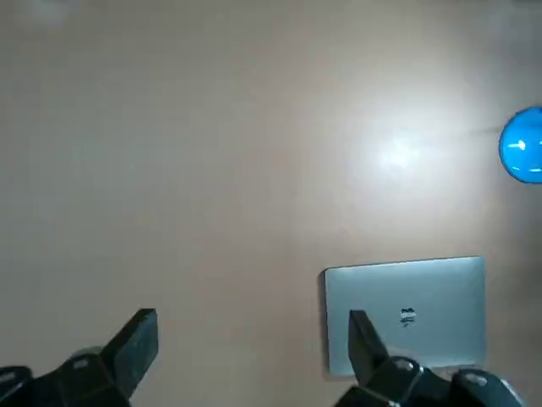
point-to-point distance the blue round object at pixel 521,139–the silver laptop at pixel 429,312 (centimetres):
35.5
